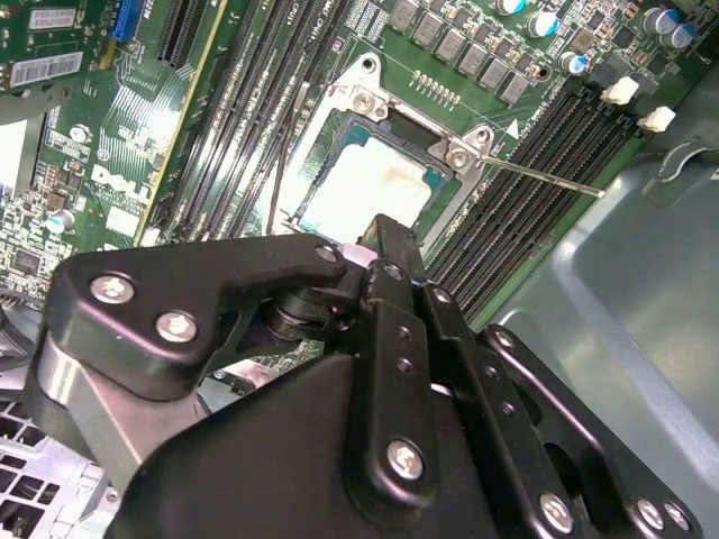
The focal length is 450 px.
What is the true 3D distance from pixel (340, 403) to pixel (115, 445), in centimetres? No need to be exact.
3 cm
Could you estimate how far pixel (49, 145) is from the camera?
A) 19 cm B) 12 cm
A)
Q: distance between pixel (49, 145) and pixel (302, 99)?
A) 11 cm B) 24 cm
A)
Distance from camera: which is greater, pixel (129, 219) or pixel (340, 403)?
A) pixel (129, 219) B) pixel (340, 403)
A)
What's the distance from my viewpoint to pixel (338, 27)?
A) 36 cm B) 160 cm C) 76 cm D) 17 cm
D)
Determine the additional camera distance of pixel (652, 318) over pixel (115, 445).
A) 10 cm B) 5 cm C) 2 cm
A)
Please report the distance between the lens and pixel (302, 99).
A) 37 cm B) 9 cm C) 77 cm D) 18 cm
D)
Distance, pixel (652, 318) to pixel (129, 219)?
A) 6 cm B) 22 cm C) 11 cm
B)
